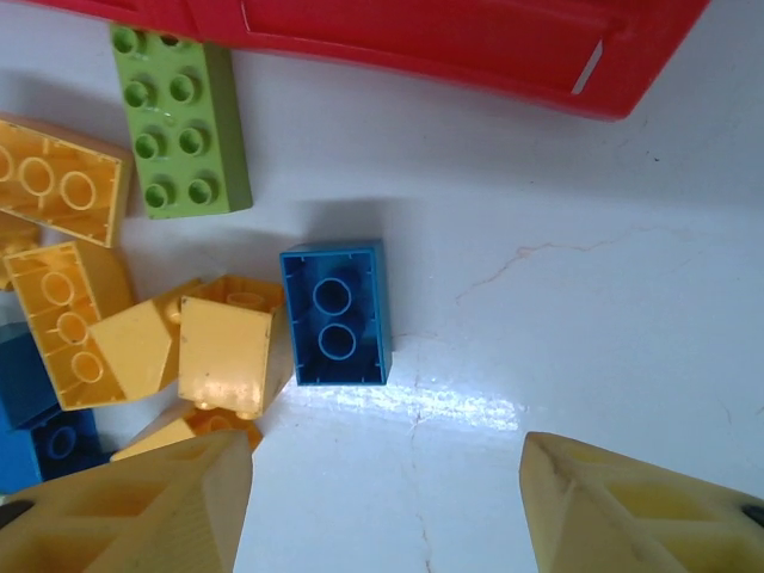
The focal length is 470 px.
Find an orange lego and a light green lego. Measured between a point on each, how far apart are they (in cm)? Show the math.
Orange lego: at (236, 363), depth ≈ 15.8 cm
Light green lego: at (179, 88), depth ≈ 15.0 cm
Difference across the image ≈ 9.1 cm
Depth difference = 15.8 − 15.0 = 0.8 cm
Total distance = √(difference across the image² + depth difference²) = √(9.1² + 0.8²) = 9.1 cm
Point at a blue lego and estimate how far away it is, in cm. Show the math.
Location: (336, 281)
Opposite edges: (331, 243), (343, 384)
Apparent size = √((343 − 331)² + (384 − 243)²) = 142 px
True size ≈ 4.9 cm
Depth = focal length × true size ÷ apparent size = 470 × 4.9 ÷ 142 = 16.2 cm
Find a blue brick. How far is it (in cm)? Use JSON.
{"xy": [60, 444], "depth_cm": 19.6}
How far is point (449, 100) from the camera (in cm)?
15.6
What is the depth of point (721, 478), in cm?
17.5
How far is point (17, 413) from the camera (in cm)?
17.5
